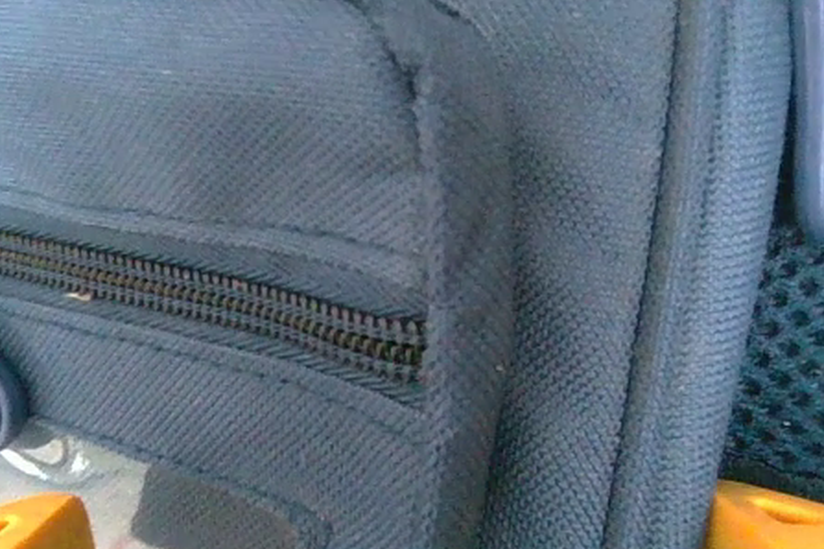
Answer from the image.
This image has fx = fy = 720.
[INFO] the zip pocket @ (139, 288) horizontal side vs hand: left
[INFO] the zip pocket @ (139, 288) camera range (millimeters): 99
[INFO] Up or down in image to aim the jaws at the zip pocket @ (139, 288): up
